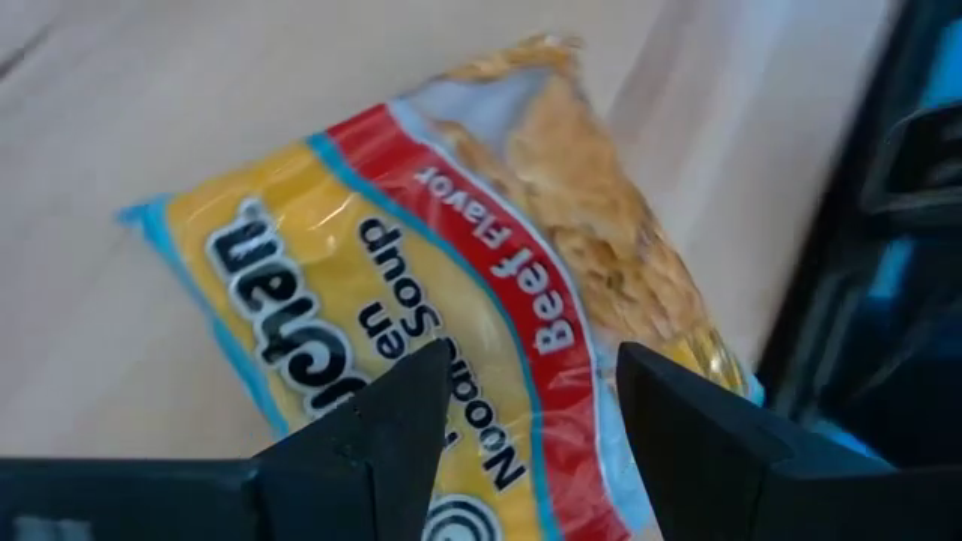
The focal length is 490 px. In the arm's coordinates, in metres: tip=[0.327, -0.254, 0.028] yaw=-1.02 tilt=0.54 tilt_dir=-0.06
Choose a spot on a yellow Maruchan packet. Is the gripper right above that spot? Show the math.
Yellow Maruchan packet: pixel (448, 223)
Going straight down, the gripper lands at: (517, 358)
Offset right in the picture ≈ -0.017 m
Offset up in the picture ≈ 0.032 m
Picture right, in the arm's axes = (cos(yaw), sin(yaw)) = (cos(-1.02), sin(-1.02)) = (0.523, -0.852)
Picture up, in the arm's axes = (-sin(yaw), cos(yaw)) = (0.852, 0.523)
Move = offset right × picture right + offset up × picture up = -0.017 × (0.523, -0.852) + 0.032 × (0.852, 0.523) = (0.018, 0.031) m
Target = tip + move = (0.327, -0.254) + (0.018, 0.031) = (0.345, -0.223) m
Distance to move = √(0.018² + 0.031²) = 0.036 m
Lined up (within 0.02 m)? 0.036 ≥ 0.02, so no
